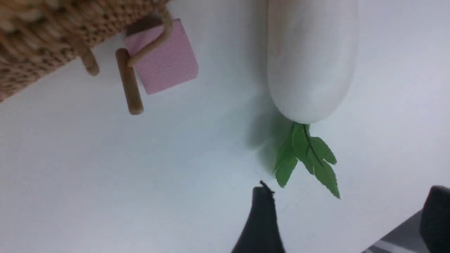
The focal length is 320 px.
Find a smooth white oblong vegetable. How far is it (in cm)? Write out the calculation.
Position in the image: (313, 25)
Edge pixels: (267, 61), (354, 61)
Span in the image = 354 - 267 = 87 px
Real span: about 5.2 cm
Depth = focal length * real span / span in the image = 320 * 5.2 / 87 = 19.1 cm
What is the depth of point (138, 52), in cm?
17.8
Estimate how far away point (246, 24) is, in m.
0.229
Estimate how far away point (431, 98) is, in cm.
28.6
